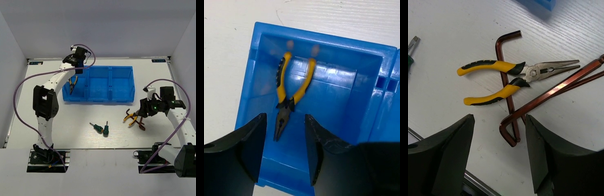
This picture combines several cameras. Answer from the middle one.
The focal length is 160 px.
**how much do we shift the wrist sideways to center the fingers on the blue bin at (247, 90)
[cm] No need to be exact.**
Maybe 5cm left.

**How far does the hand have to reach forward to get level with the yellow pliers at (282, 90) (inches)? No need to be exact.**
4in ahead.

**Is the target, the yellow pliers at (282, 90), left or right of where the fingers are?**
Confirmed: left.

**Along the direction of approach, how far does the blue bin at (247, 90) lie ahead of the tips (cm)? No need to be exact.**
5cm more.

